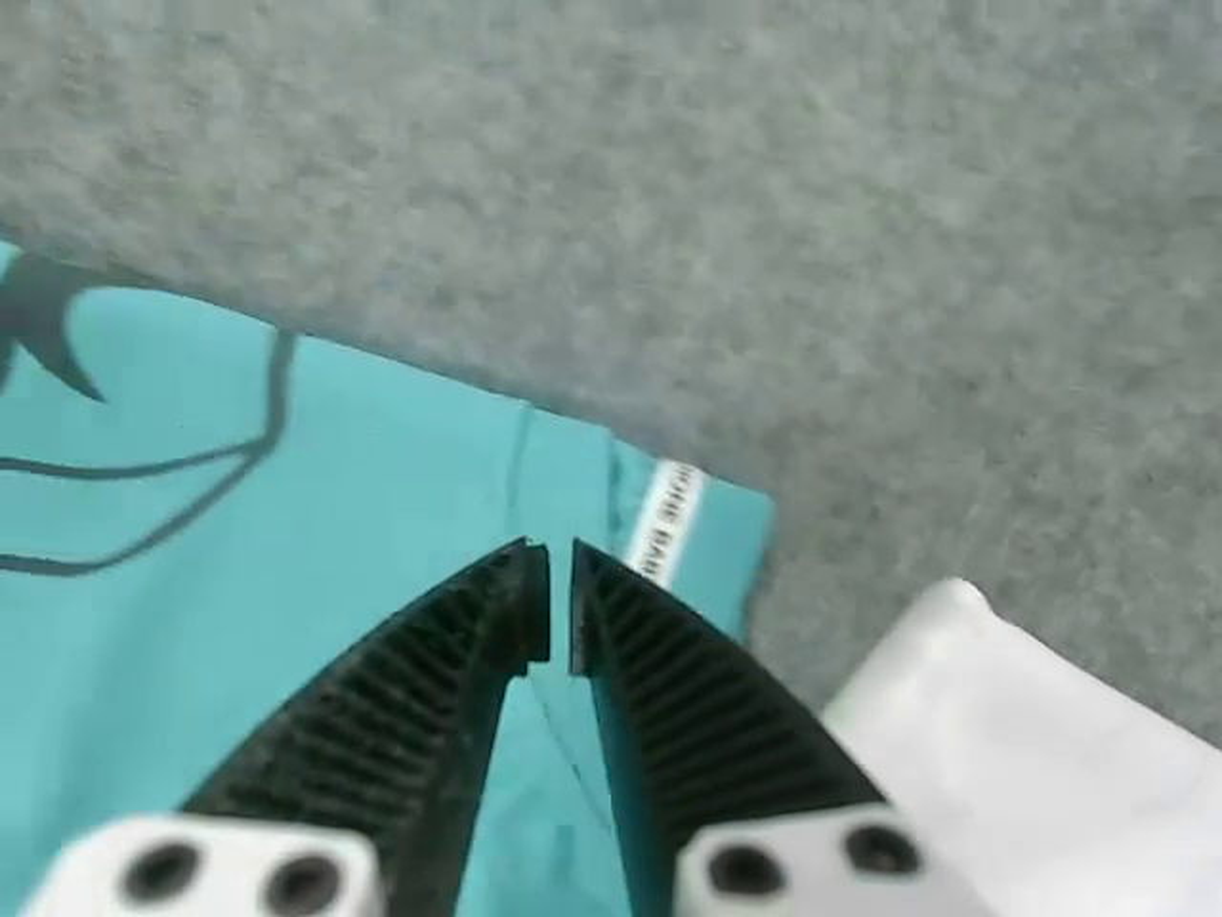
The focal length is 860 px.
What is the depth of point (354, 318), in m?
0.19
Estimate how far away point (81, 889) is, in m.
0.07
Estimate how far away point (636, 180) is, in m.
0.19
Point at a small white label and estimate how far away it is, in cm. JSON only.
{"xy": [673, 501], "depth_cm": 19.6}
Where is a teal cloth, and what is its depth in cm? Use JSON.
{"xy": [231, 488], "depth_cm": 18.8}
